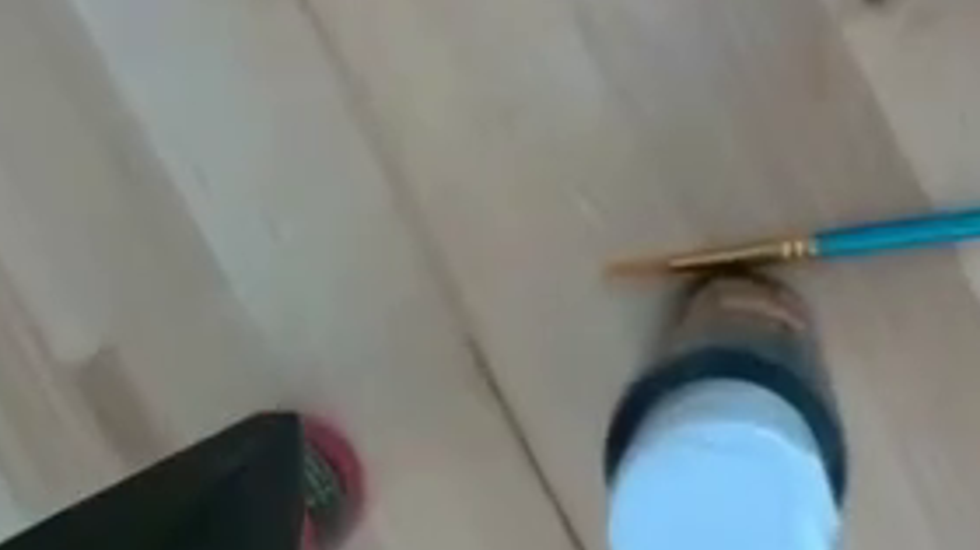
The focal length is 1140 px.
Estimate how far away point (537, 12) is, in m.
0.22
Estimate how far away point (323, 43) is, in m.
0.23
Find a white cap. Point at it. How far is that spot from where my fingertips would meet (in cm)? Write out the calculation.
Where the fingertips would meet: pixel (717, 465), depth ~ 10.9 cm
White cap: pixel (726, 506), depth ~ 13.0 cm
Ahead = object depth - fingertip depth = 13.0 - 10.9 = 2.1 cm
Right of the fingertips ~ 0.3 cm
Down from the fingertips ~ 0.8 cm
Total distance = sqrt(ahead**2 + right**2 + down**2) = sqrt(2.1**2 + 0.3**2 + 0.8**2) = 2.3 cm
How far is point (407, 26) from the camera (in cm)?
22.6
